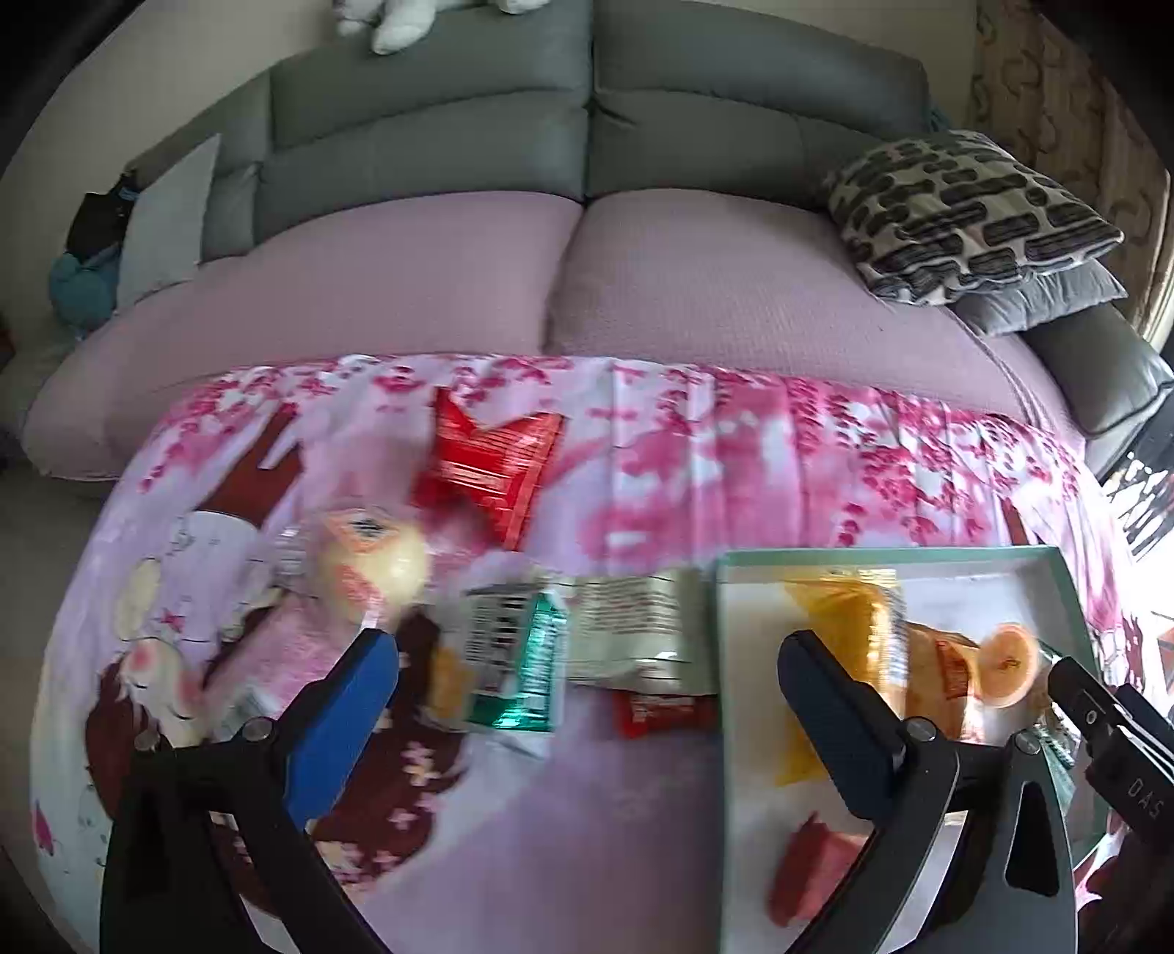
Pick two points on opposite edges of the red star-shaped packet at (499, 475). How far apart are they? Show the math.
True span ≈ 5.9 cm
Edge pixels: (428, 458), (541, 485)
Span in pixels = √((541 - 428)² + (485 - 458)²) = 116 px
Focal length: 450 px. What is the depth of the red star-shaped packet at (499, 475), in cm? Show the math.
Depth = focal length · true span / span in pixels = 450 · 5.9 / 116 = 22.9 cm
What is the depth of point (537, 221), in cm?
58.1
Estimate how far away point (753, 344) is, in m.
0.352
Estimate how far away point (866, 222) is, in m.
0.399
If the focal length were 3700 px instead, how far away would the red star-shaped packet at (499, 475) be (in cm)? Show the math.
Depth = focal length · true span / span in pixels = 3700 · 5.9 / 116 = 188.2 cm
